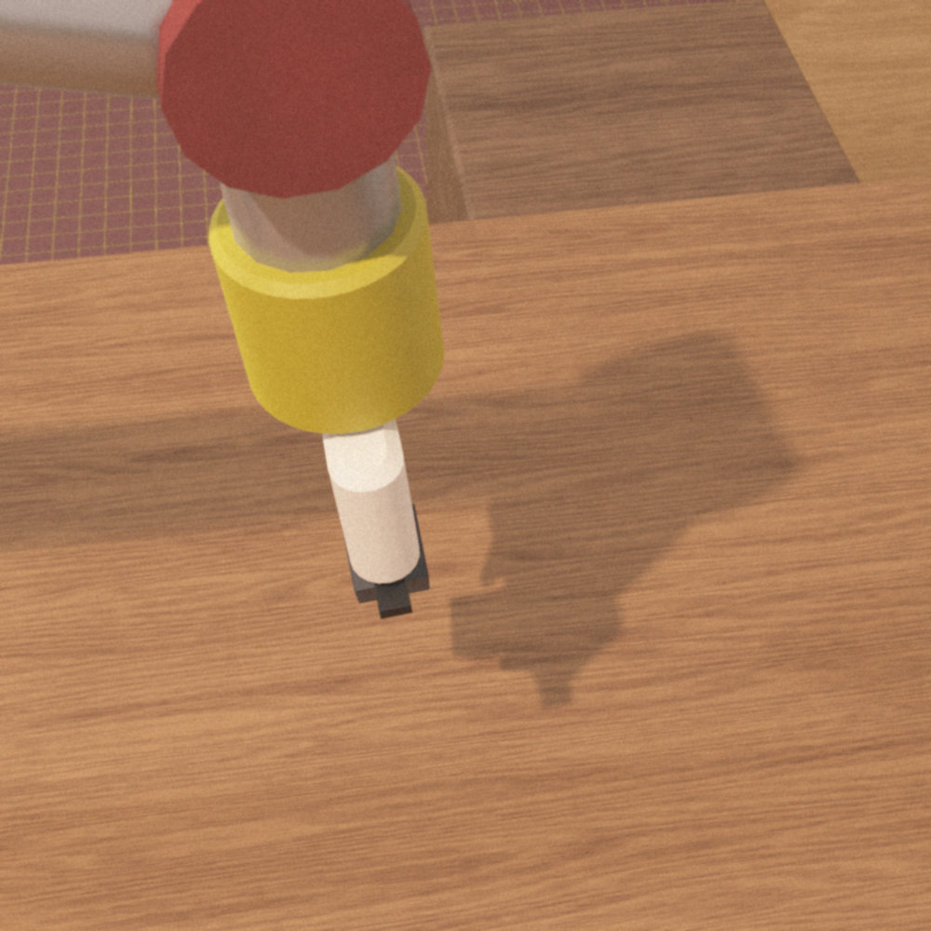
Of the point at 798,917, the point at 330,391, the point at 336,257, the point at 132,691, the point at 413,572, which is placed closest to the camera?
the point at 336,257

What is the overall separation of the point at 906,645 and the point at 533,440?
0.22 m

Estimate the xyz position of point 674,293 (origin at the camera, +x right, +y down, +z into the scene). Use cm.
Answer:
(12.5, -10.3, 84.0)

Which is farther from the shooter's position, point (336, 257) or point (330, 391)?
point (330, 391)

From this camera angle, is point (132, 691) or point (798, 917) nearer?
point (798, 917)

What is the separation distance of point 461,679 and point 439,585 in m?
0.06

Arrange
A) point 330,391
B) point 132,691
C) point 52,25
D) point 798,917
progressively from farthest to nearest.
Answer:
point 132,691, point 798,917, point 330,391, point 52,25

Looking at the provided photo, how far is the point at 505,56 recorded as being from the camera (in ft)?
3.63

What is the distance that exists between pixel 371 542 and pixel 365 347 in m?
0.07

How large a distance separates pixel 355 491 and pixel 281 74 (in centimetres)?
14.8

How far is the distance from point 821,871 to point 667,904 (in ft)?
0.23

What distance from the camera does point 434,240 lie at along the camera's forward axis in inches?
34.29

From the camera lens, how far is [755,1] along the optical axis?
45.61 inches

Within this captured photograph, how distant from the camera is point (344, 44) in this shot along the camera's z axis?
339 millimetres

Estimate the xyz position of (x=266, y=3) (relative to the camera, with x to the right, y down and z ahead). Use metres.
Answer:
(-0.046, -0.107, 0.326)

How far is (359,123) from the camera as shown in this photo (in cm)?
35.7

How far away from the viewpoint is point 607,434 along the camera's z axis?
76.7 centimetres

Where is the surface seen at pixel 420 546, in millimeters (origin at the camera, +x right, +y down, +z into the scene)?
(-18, 32, 547)

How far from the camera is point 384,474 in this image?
44.6 cm

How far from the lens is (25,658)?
67.2 centimetres

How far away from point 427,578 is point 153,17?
26.8 centimetres

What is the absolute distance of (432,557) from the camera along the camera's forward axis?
71.2 cm
